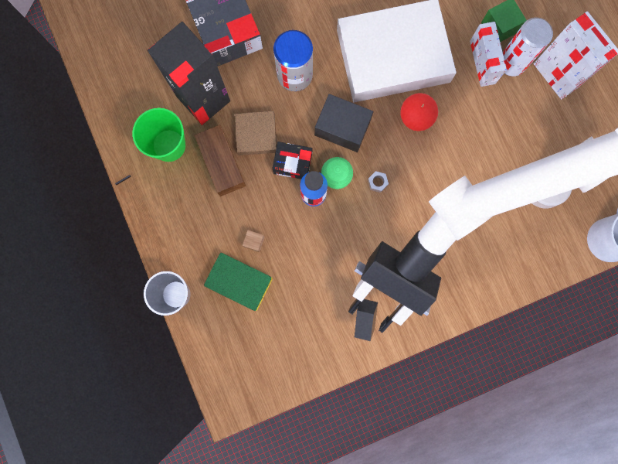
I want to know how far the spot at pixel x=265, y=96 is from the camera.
116.0 centimetres.
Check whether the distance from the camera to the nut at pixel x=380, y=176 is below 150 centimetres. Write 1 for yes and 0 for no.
1
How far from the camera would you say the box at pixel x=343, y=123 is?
109.7 centimetres.
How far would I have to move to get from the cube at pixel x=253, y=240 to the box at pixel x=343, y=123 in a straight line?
25.9 centimetres.
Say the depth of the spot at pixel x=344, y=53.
113.1 centimetres.
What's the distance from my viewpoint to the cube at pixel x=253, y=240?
109.7 centimetres.
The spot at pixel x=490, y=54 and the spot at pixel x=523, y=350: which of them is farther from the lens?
The spot at pixel x=523, y=350.
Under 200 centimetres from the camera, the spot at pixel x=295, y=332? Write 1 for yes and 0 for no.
1
